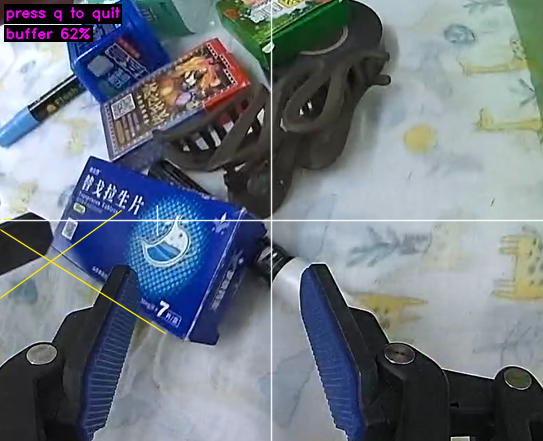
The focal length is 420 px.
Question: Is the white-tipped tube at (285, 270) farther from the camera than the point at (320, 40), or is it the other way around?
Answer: point at (320, 40)

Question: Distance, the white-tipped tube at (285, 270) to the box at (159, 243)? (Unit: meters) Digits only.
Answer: 0.051

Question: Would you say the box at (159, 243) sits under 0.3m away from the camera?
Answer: Yep

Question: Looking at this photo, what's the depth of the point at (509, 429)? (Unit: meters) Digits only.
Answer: 0.061

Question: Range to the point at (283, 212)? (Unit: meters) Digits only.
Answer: 0.187

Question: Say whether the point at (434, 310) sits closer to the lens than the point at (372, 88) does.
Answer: Yep

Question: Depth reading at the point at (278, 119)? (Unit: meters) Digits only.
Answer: 0.170

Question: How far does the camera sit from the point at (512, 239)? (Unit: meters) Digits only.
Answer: 0.150

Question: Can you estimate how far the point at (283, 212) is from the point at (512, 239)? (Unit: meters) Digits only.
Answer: 0.101

